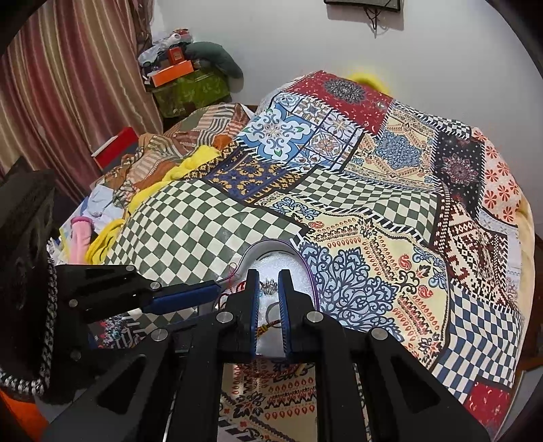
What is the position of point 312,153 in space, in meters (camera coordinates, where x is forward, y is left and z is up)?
(0.359, -0.087, 0.129)

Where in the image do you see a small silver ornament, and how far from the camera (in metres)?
(268, 286), 0.170 metres

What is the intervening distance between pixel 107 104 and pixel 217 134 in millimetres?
1217

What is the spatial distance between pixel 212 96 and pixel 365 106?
1.288 meters

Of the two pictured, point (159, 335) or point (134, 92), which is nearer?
point (159, 335)

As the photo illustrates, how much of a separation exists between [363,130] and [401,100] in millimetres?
878

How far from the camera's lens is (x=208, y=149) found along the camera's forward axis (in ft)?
1.626

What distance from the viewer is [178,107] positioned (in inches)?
49.19

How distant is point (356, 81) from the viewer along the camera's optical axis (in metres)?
0.925

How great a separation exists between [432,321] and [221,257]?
0.212m

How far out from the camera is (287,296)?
0.305ft

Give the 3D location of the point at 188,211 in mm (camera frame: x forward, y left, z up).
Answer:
(244, 92, 16)

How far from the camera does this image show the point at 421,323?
4.87 inches

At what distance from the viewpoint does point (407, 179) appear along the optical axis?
29.5cm

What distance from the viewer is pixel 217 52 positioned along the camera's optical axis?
41.18 inches

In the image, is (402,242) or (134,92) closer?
(402,242)

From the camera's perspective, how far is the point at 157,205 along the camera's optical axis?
0.860 ft

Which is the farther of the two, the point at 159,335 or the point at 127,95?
the point at 127,95
